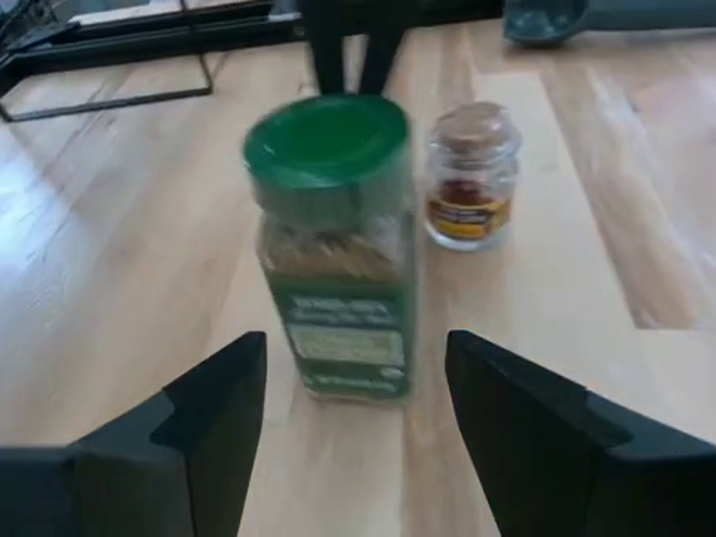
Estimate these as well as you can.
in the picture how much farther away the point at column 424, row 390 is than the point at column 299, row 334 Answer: 3.9 centimetres
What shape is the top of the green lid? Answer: The top of the green lid is round.
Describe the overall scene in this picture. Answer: A gripper's dark jaws reach in from the bottom of the view over a light wooden surface. Between and beyond them stands a green-lidded spice container with a green label, and a smaller glass jar sits behind it to the right. Some dark items, including a black frame, are visible along the top edge.
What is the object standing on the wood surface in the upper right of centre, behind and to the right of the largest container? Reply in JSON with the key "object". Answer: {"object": "small glass jar with a cork-like lid"}
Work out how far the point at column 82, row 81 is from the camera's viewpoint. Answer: 46.7 centimetres
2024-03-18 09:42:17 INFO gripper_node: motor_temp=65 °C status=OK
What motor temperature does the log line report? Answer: 65 °C
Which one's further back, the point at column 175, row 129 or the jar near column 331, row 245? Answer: the point at column 175, row 129
